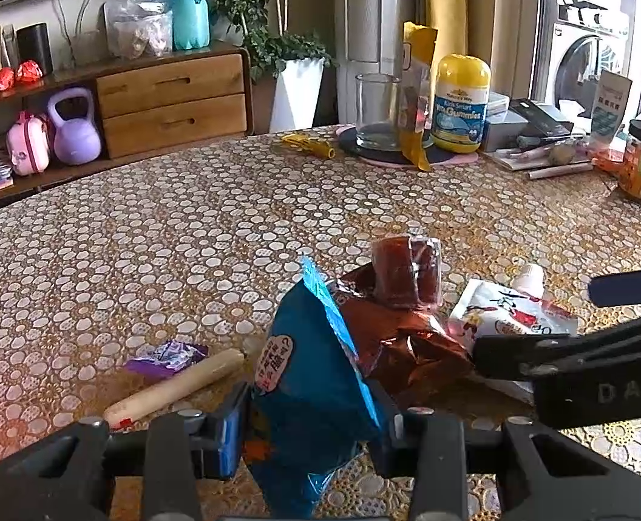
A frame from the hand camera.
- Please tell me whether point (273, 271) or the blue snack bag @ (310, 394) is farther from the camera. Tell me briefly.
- It would be point (273, 271).
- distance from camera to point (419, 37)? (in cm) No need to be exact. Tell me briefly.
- It's 40cm away.
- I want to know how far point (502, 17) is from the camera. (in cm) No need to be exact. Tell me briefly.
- Its depth is about 132cm.
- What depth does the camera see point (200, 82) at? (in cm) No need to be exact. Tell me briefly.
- It's roughly 138cm from the lens.
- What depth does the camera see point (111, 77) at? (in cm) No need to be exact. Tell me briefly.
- Somewhere near 125cm.
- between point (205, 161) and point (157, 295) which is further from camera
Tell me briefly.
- point (205, 161)
